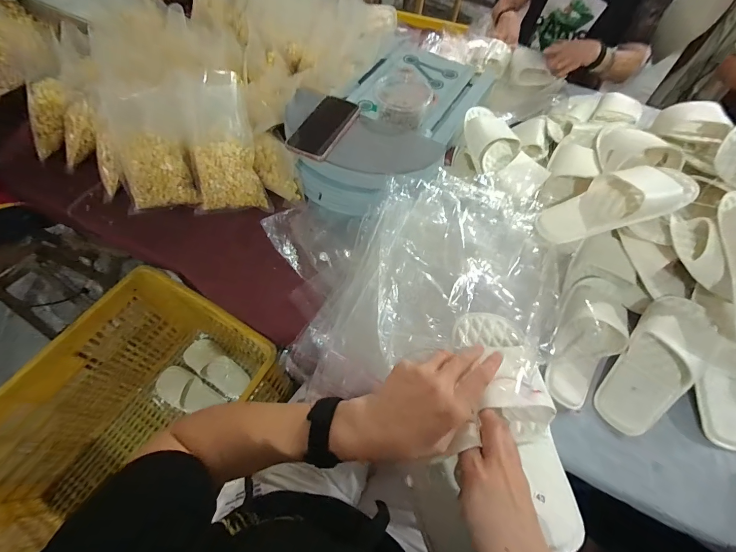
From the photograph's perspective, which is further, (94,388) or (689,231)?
(94,388)

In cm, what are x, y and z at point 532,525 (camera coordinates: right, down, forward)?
(15.5, 23.5, 31.7)

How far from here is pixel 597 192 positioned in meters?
0.557

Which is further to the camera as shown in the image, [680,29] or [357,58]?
[680,29]

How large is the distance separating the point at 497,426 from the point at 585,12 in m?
1.153

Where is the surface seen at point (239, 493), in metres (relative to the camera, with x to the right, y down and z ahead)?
(-0.199, 0.337, 0.521)

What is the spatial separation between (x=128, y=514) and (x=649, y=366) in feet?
2.732

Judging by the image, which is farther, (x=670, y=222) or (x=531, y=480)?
(x=670, y=222)

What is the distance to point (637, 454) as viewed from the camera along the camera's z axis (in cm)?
49.0

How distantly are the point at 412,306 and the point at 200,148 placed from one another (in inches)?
18.19

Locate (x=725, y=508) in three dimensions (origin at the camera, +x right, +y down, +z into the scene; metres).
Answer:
(0.478, 0.311, 0.449)

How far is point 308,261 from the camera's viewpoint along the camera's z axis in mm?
610

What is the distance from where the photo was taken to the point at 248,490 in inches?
19.46

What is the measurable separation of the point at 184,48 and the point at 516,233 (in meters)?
0.726

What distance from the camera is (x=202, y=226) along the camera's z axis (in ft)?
2.662

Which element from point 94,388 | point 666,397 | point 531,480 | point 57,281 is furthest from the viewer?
point 57,281

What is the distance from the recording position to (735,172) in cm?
51.7

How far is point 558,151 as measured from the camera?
658 millimetres

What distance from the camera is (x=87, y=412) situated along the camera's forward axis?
89.8 centimetres

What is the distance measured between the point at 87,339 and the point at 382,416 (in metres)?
0.841

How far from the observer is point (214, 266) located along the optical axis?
2.867 ft

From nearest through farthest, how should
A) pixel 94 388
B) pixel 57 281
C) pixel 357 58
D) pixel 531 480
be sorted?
pixel 531 480
pixel 357 58
pixel 94 388
pixel 57 281

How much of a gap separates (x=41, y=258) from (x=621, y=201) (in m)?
1.514
